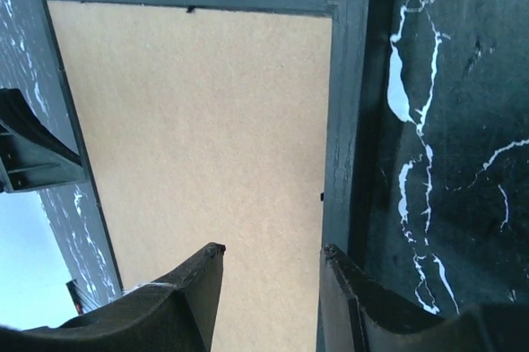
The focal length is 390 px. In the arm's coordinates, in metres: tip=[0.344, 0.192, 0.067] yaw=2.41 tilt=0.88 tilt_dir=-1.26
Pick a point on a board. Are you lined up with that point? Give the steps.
Board: at (203, 121)
Where the gripper would land if it went straight down: (337, 214)
Offset right in the picture: about -0.103 m
Offset up in the picture: about 0.023 m
Picture right, in the arm's axes = (cos(yaw), sin(yaw)) = (cos(2.41), sin(2.41)) = (-0.744, 0.668)
Picture up, in the arm's axes = (-sin(yaw), cos(yaw)) = (-0.668, -0.744)
Move = offset right * picture right + offset up * picture up = -0.103 * (-0.744, 0.668) + 0.023 * (-0.668, -0.744) = (0.061, -0.086) m
Goal = tip + move = (0.344, 0.192) + (0.061, -0.086) = (0.405, 0.106) m
Distance to move = sqrt(0.061^2 + (-0.086)^2) = 0.105 m
Lined up (within 0.02 m)? 0.105 >= 0.02, so no
